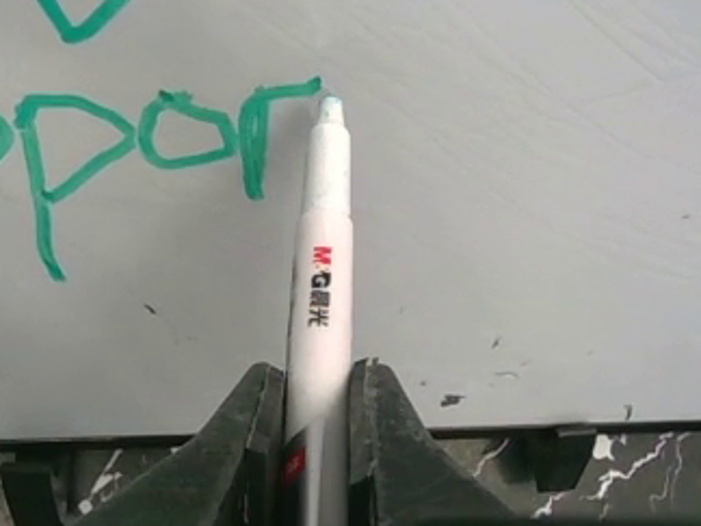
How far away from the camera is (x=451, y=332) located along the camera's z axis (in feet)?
0.79

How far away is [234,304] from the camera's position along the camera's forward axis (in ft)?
0.74

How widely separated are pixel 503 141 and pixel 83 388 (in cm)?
12.8

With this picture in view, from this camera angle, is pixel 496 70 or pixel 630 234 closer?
pixel 496 70

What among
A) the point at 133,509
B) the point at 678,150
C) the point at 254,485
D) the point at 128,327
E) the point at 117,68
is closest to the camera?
the point at 133,509

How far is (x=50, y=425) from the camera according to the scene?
0.26 m

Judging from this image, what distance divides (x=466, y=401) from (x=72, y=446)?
11.3 cm

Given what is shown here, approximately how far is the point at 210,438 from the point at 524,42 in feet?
0.34

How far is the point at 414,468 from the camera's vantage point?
98 millimetres

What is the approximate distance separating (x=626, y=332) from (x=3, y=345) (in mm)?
158

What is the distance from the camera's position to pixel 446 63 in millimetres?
178

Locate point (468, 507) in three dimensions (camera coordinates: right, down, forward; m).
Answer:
(0.011, 0.023, 0.086)

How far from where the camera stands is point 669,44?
0.18 metres

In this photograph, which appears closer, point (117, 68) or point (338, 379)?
point (338, 379)

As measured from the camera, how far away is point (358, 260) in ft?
0.71

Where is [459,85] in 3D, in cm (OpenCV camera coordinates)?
(2.1, -3.4, 18.2)

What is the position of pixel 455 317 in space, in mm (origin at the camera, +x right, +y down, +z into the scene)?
(26, 14, 234)

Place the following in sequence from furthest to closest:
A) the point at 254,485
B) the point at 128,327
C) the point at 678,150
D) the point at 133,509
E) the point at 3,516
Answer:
the point at 3,516
the point at 128,327
the point at 678,150
the point at 254,485
the point at 133,509

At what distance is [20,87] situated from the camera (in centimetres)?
17.6

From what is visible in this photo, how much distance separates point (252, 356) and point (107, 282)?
0.04 meters

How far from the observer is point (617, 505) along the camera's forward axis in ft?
1.05

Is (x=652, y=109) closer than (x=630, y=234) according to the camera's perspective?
Yes
